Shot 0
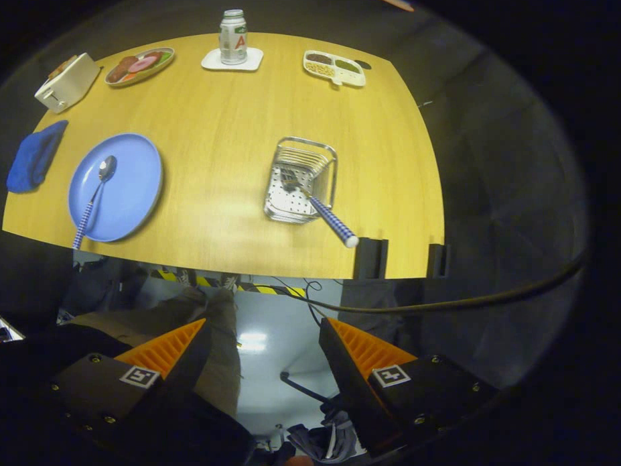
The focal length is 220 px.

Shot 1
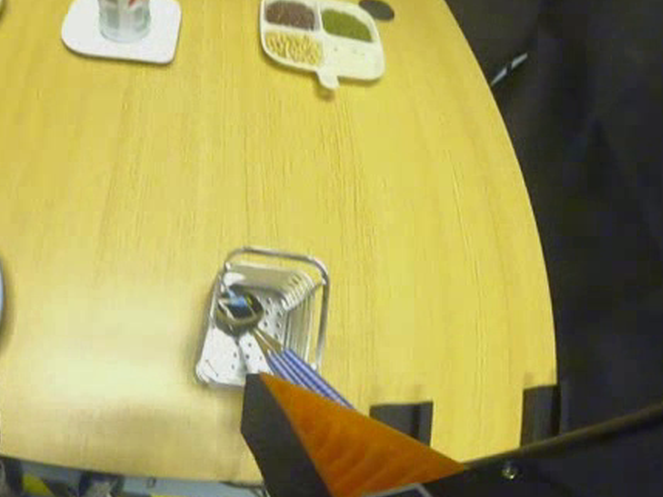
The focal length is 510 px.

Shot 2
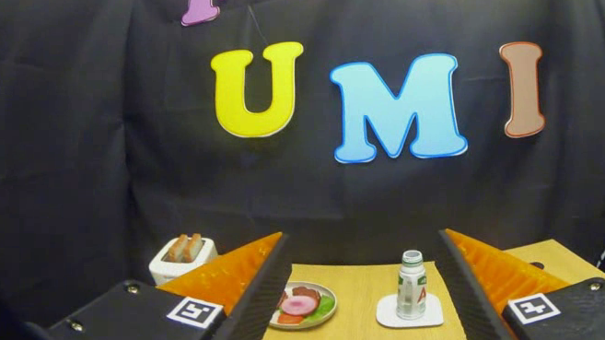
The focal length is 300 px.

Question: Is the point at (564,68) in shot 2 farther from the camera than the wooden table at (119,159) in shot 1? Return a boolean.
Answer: True

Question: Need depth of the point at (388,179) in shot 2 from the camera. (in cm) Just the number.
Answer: 78.4

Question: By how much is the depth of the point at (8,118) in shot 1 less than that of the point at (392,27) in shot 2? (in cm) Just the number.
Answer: 28.0

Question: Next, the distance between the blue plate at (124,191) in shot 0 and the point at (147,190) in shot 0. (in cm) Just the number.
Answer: 4.9

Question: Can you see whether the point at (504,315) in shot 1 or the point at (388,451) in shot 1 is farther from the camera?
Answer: point at (504,315) in shot 1

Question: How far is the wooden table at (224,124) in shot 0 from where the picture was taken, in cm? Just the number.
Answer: 31.7

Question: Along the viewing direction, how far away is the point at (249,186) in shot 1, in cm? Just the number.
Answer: 46.7

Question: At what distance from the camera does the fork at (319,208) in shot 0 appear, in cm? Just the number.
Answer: 23.4

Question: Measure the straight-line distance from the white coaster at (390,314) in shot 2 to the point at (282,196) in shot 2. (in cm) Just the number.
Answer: 48.2

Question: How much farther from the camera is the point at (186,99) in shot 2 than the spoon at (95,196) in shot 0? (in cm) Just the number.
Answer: 71.0

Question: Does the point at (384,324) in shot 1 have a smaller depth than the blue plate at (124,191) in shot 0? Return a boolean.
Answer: False

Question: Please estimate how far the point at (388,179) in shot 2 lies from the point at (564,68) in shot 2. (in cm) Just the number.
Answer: 63.9

